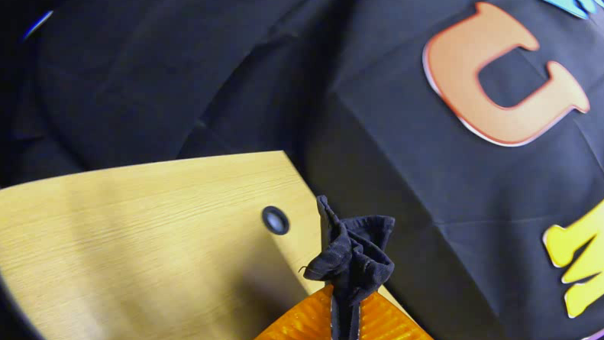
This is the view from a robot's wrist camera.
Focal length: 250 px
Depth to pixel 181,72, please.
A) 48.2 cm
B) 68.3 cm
A
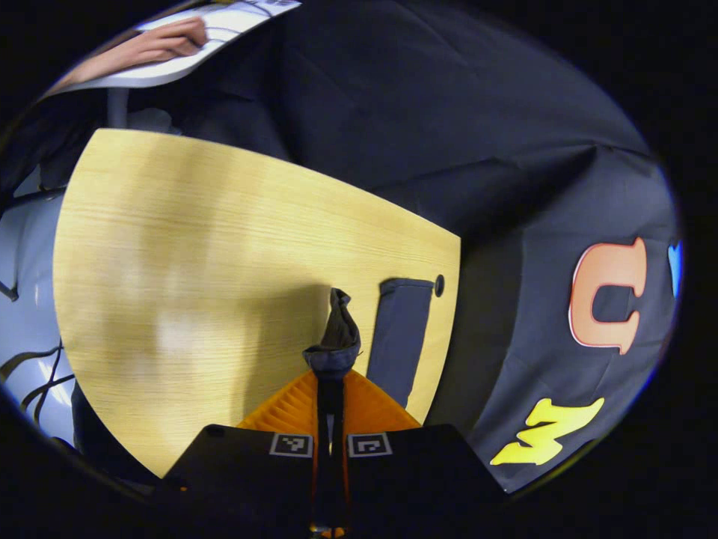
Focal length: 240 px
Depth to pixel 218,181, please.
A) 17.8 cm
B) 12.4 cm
A
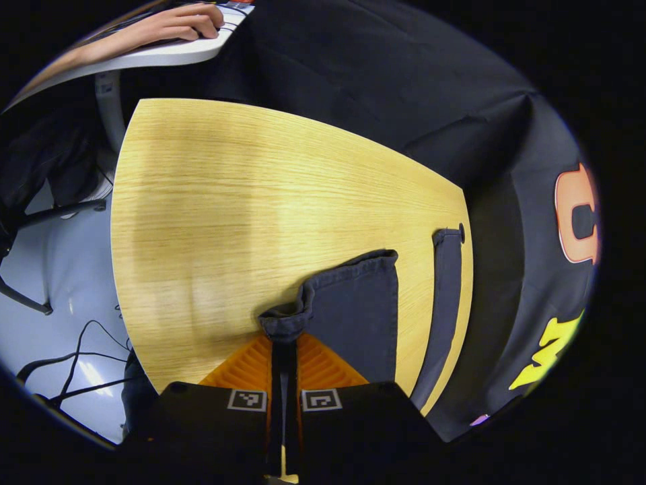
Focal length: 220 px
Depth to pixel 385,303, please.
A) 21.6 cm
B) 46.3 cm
A
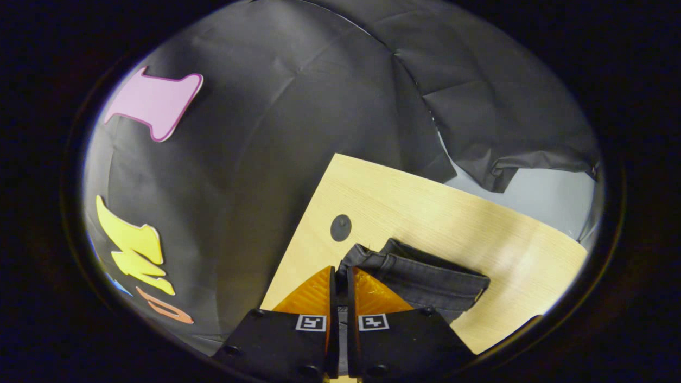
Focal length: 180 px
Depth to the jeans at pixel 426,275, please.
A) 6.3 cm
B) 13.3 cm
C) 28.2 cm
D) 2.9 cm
B
